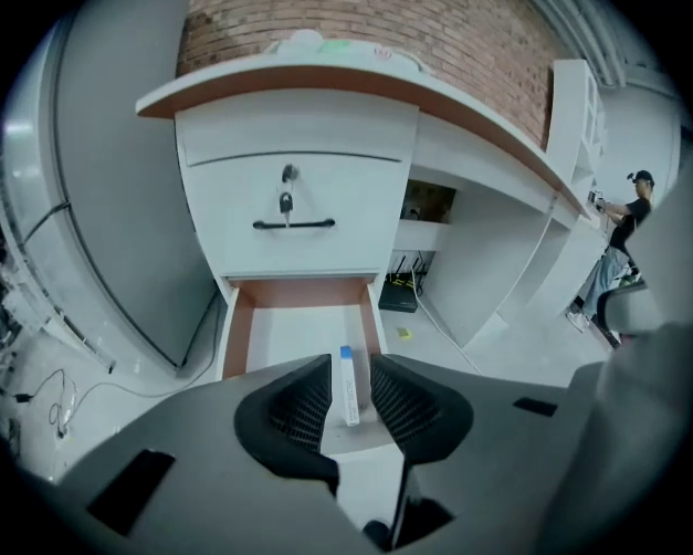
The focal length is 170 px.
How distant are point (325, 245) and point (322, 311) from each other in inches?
8.62

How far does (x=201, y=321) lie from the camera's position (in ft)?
2.256

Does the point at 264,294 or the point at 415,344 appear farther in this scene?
the point at 415,344

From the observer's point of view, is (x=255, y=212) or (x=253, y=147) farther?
(x=255, y=212)

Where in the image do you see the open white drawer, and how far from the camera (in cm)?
(240, 331), 31.9 cm

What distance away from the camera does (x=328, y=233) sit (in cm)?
25.0

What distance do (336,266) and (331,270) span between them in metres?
0.012

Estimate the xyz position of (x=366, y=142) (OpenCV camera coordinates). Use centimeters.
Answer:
(2.5, -17.5, 17.9)

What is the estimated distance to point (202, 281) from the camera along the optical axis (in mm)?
725

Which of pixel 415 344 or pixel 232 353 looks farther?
pixel 415 344

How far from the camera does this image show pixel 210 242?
0.228 m

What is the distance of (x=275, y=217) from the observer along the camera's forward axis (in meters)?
0.221

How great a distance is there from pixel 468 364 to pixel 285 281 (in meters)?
0.843

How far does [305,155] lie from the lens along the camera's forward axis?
0.180 m

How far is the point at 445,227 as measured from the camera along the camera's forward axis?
0.739 meters

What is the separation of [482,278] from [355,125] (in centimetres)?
72.2

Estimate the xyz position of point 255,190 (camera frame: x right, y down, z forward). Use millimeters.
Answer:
(-124, -118, 196)

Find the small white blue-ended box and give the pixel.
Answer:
[347, 393]

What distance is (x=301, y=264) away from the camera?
27.7 centimetres
